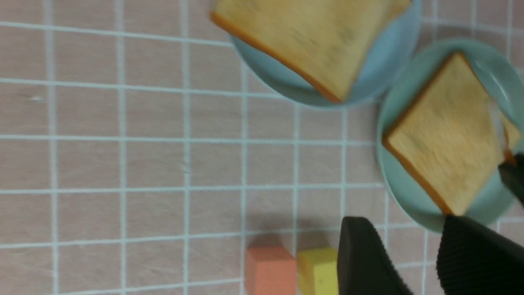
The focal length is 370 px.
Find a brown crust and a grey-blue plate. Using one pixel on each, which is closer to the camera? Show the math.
Brown crust: pixel (221, 21), depth ≈ 26.1 cm
Grey-blue plate: pixel (497, 75), depth ≈ 38.1 cm
Compare the depths: 26.1 < 38.1
Closer: brown crust
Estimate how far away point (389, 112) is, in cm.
35.6
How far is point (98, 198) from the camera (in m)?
0.287
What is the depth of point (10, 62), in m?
0.265
